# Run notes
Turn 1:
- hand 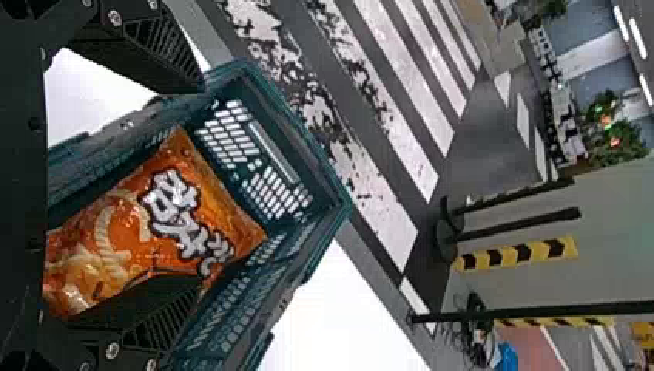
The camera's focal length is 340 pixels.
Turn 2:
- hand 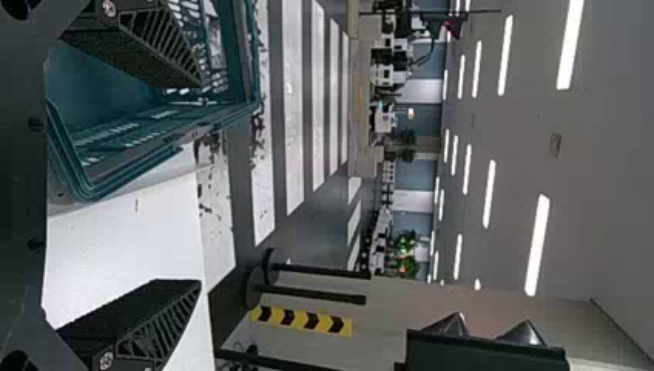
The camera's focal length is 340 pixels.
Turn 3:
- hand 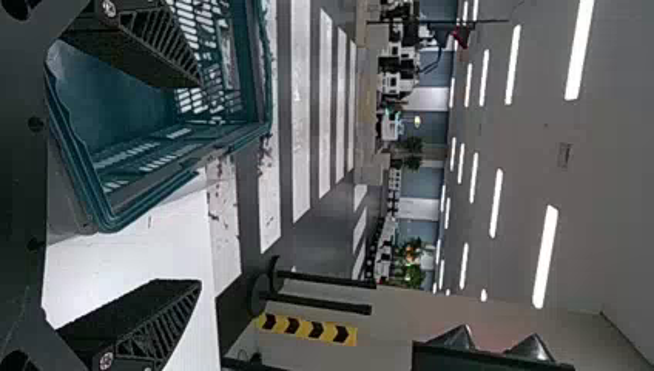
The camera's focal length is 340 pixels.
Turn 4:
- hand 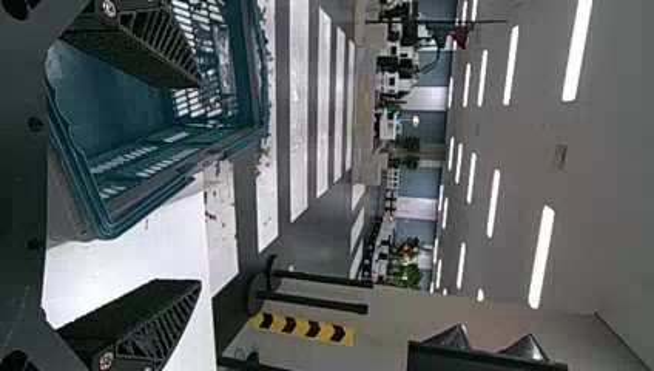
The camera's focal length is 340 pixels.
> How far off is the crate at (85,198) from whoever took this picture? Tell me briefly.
I'd estimate 0.22 m.
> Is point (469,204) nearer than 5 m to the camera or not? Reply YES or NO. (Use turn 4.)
NO
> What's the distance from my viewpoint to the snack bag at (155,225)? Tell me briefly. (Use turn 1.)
Roughly 0.31 m.
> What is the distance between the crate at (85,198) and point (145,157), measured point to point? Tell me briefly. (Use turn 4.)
Estimated: 0.17 m.
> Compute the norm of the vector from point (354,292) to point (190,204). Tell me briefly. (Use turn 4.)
I'd say 2.72 m.
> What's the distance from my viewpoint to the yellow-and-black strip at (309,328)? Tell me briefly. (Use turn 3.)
Depth: 2.51 m.
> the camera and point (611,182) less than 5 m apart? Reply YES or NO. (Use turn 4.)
YES
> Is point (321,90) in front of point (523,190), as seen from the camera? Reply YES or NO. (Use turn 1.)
YES
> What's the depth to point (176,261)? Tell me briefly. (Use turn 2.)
0.55 m, roughly.
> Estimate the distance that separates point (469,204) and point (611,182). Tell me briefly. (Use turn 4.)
It comes to 5.74 m.
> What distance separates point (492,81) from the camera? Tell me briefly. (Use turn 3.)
Maybe 7.03 m.
